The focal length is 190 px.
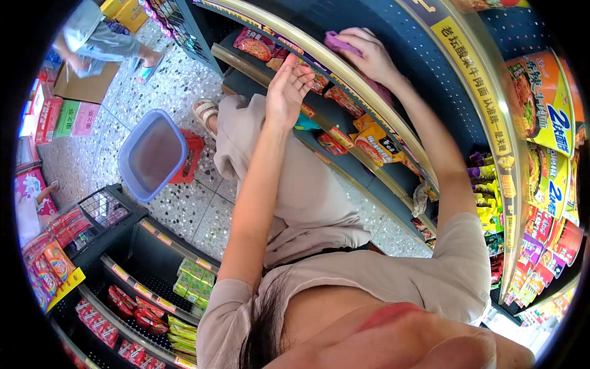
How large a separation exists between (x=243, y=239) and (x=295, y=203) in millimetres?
140

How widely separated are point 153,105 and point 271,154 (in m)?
1.060

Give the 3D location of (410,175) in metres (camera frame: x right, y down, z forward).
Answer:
(0.415, -0.045, 0.654)

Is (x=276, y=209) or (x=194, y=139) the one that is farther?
(x=194, y=139)

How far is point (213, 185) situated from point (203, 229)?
0.915ft

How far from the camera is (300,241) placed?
42.2 cm

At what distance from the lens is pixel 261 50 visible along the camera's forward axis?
43.6 centimetres

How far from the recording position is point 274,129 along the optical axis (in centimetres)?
31.6

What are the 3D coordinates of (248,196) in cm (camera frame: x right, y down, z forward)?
(-10.0, 1.6, 33.0)

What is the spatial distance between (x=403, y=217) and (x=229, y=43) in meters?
1.273

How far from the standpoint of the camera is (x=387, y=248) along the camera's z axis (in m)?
1.323

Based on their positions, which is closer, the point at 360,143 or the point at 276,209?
the point at 276,209

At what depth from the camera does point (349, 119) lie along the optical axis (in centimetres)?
58.1

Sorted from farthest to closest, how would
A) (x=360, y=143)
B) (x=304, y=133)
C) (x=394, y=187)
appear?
(x=304, y=133), (x=394, y=187), (x=360, y=143)

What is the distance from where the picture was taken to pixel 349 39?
0.810 feet

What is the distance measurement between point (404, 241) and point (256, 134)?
148.2 cm

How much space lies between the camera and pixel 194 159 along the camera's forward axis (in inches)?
33.30

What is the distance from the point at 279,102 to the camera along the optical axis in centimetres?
29.0

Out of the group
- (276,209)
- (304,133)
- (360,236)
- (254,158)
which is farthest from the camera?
(304,133)

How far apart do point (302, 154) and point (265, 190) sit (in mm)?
112

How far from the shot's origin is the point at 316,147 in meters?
0.858

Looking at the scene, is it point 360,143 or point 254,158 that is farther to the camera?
point 360,143

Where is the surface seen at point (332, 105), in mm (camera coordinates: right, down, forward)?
(92, -264, 564)
